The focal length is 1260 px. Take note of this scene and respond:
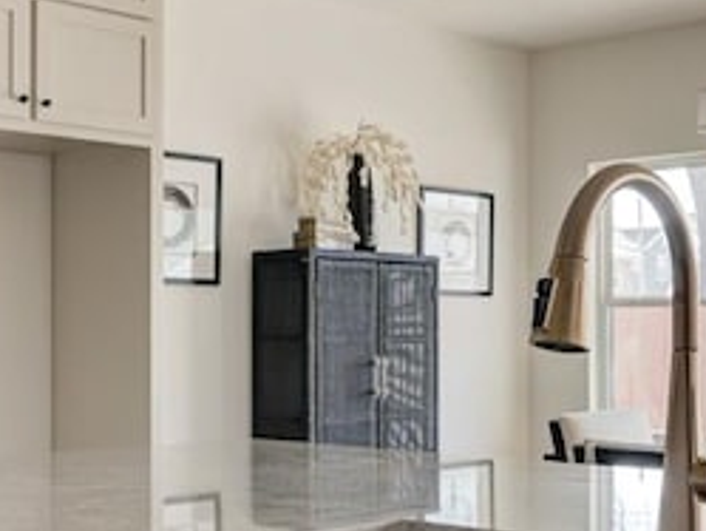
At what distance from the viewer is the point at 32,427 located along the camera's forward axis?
15.7 feet

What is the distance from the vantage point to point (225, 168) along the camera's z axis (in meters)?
5.38

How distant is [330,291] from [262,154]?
2.44ft

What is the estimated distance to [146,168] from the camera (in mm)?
4486

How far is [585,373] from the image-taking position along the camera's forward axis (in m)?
6.50

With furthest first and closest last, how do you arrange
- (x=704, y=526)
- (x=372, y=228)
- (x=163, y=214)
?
(x=372, y=228)
(x=163, y=214)
(x=704, y=526)

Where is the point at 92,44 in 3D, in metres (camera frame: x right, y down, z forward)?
(-0.84, -0.72, 4.29)

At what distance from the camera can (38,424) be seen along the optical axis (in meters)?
4.81

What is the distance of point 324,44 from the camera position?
580cm

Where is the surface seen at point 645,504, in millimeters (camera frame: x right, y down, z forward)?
(381, 312, 1609)

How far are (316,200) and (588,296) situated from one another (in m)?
4.21

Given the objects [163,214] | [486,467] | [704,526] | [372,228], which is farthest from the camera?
[372,228]

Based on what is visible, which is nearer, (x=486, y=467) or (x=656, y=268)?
(x=486, y=467)

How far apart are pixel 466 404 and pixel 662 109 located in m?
1.76

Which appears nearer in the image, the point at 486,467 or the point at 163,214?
the point at 486,467

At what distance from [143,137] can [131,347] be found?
2.38 feet

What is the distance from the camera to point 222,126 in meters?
5.40

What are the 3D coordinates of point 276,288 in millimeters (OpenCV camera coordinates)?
(-308, 96, 5296)

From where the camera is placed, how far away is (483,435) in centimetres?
636

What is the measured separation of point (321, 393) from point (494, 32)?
7.35ft

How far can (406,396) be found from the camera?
17.6 ft

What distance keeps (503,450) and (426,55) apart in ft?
6.74

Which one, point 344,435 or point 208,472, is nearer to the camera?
point 208,472
